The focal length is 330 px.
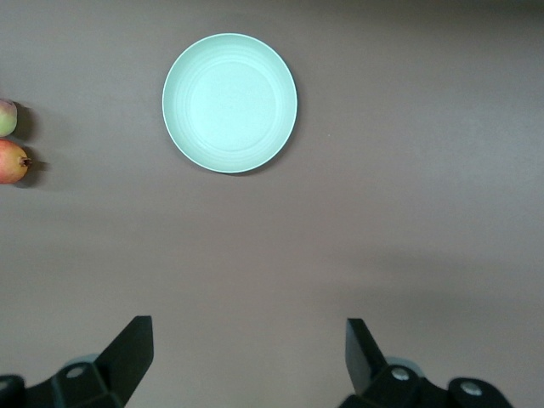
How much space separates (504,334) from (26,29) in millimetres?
1022

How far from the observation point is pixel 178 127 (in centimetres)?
57.1

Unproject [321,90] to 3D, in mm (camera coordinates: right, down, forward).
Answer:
(82, -197, 564)

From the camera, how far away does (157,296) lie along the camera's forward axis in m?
0.626

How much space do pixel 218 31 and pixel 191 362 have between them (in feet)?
2.015

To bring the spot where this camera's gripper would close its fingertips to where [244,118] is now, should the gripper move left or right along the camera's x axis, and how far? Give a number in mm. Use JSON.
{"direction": "left", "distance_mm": 41}

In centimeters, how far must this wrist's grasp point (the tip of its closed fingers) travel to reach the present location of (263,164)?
44.1

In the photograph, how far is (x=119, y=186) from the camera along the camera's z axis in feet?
1.978

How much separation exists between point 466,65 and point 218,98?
424 mm

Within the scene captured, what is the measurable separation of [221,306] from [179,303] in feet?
0.263

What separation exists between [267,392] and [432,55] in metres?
0.685

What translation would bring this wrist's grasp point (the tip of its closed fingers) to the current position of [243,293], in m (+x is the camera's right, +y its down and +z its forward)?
(-0.047, 0.106, 0.453)

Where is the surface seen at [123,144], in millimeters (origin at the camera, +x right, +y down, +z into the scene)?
(-272, -111, 593)

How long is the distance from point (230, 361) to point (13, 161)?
1.740 ft

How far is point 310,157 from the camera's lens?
1.902 feet

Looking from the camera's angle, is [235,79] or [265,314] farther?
[265,314]

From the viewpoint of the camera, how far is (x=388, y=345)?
2.021 feet

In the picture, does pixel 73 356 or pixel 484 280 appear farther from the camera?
pixel 73 356

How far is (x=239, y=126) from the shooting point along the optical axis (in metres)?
0.574

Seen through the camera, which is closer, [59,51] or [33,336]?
[59,51]

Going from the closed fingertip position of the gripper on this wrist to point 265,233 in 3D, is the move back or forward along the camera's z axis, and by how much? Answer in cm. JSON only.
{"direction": "forward", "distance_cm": 43.7}

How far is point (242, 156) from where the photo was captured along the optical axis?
22.79 inches

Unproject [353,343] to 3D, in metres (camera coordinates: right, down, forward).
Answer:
(0.032, 0.056, 0.133)

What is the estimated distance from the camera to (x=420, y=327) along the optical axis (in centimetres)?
60.9

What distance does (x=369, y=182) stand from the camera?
0.580m
